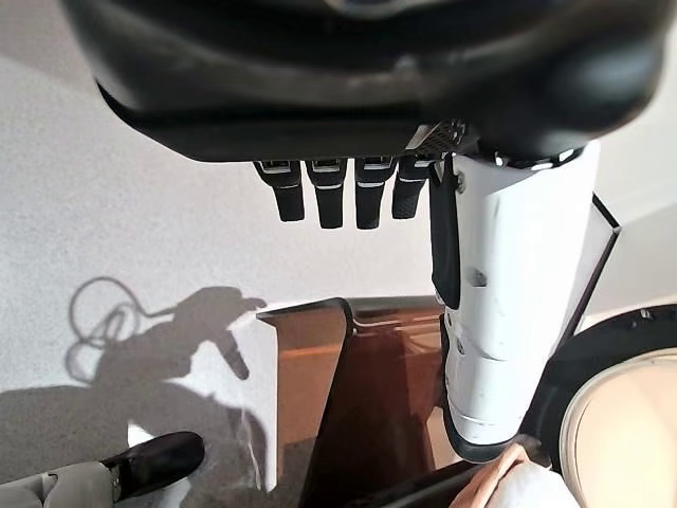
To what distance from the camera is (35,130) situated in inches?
22.14

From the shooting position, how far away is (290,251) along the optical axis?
2.295 feet

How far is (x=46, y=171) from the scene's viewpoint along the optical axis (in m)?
0.547

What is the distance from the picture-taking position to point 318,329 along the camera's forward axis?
66.3 cm

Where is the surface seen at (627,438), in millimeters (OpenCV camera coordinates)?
(365, 246, 433)

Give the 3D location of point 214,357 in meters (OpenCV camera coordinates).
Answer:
(-0.219, 0.179, 0.561)

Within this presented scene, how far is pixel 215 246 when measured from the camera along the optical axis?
2.068ft

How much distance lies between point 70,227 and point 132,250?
9.4cm

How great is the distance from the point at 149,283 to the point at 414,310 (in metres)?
0.439

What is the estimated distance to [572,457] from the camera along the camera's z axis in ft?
1.489

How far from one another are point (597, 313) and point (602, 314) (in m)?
0.025

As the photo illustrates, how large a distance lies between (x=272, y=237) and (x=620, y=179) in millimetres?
1487

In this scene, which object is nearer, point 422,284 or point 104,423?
point 104,423

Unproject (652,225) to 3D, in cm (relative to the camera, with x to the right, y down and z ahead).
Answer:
(123.9, -9.4, 135.6)

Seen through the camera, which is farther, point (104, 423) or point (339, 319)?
point (104, 423)

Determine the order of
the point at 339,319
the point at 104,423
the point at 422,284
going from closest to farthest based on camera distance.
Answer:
the point at 339,319
the point at 104,423
the point at 422,284

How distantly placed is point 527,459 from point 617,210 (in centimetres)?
159.7

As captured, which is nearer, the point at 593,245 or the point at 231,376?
the point at 231,376

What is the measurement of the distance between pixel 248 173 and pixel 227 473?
54.4 centimetres

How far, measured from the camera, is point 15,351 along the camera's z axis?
453 millimetres

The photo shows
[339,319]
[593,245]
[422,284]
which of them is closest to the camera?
[339,319]

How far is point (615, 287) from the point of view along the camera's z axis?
1.175 meters

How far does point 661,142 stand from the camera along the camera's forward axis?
1.276 m
